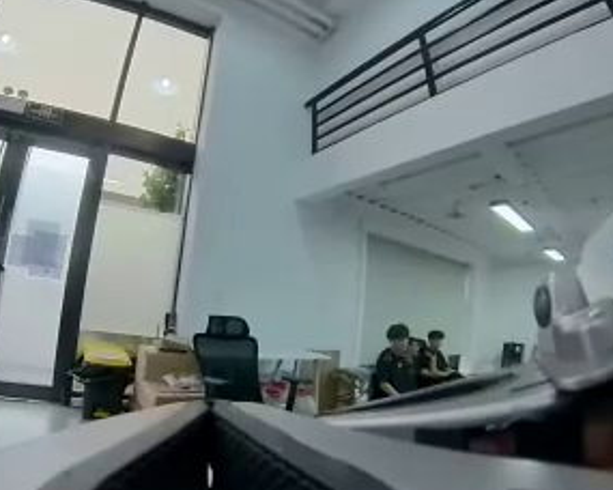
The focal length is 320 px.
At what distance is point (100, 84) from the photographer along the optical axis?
2.623 m

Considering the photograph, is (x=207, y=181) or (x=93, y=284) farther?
(x=207, y=181)

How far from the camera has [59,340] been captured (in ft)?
7.204

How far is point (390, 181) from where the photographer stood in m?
3.821

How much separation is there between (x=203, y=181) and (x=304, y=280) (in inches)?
61.96

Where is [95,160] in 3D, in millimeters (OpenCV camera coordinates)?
(-1942, -832, 2560)

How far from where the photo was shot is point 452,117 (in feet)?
8.180

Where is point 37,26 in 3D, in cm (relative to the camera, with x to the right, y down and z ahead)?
(-260.3, -236.1, 219.8)

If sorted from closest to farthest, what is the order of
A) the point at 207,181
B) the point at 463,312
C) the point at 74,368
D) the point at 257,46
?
the point at 74,368
the point at 207,181
the point at 257,46
the point at 463,312

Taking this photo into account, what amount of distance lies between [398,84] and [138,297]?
10.706 ft

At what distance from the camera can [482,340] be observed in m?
6.433

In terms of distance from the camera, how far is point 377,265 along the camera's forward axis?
182.41 inches

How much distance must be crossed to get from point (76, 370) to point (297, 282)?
2.410 m

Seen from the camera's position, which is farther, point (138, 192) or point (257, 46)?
point (257, 46)

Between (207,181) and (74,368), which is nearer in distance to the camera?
(74,368)

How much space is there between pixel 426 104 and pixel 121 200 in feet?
9.467

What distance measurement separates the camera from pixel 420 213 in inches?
193.63

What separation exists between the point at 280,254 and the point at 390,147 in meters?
1.540

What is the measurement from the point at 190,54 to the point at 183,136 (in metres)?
1.118

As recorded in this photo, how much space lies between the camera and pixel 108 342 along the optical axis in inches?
98.95

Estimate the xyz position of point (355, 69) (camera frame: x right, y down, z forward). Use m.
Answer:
(0.620, -1.912, 3.441)

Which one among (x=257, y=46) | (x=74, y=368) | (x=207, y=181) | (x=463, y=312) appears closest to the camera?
(x=74, y=368)

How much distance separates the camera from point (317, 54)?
13.895 feet
